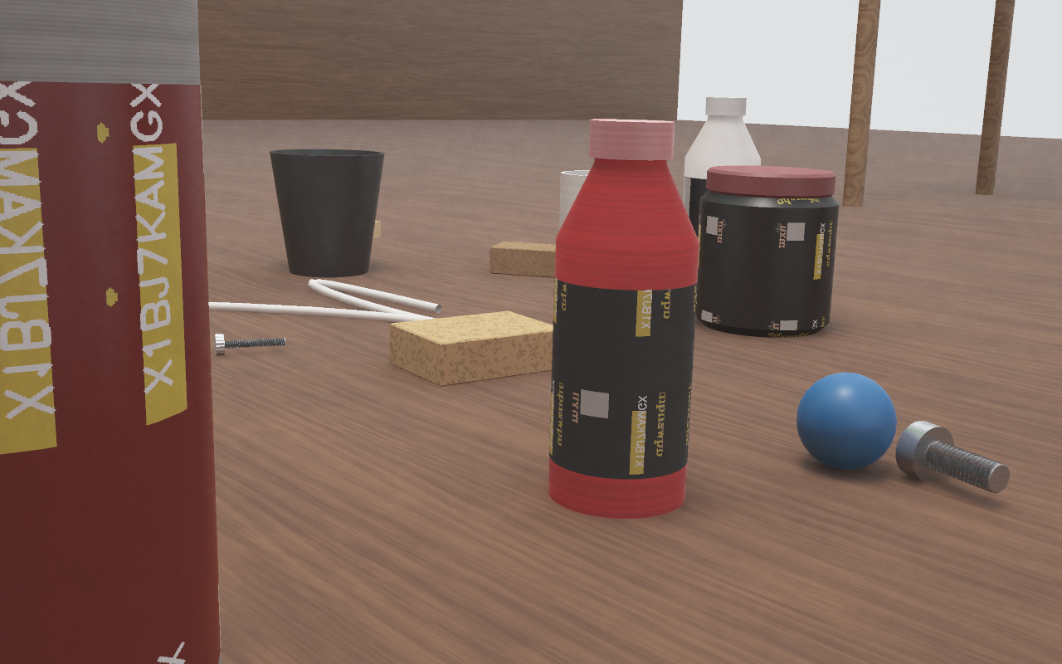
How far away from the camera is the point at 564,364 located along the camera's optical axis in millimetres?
409

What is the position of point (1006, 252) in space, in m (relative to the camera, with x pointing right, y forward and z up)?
(0.479, 1.142, 0.080)

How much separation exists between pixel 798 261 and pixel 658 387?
0.332 metres

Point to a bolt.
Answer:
(244, 344)

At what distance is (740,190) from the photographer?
0.704 metres

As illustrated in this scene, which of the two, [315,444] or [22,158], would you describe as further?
[315,444]

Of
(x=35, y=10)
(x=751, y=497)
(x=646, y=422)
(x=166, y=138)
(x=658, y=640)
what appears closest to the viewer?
(x=35, y=10)

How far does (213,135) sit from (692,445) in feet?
9.290

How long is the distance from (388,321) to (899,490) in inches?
14.93

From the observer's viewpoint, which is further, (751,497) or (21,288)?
(751,497)

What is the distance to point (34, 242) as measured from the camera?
169 mm

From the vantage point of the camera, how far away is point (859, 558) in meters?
0.379

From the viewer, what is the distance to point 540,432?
50.9cm

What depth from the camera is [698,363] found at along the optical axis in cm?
64.4

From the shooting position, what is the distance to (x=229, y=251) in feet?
3.355

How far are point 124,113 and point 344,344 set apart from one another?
0.498 meters

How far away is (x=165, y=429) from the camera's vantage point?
192 mm

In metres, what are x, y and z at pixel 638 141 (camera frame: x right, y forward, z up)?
(0.037, 0.391, 0.066)
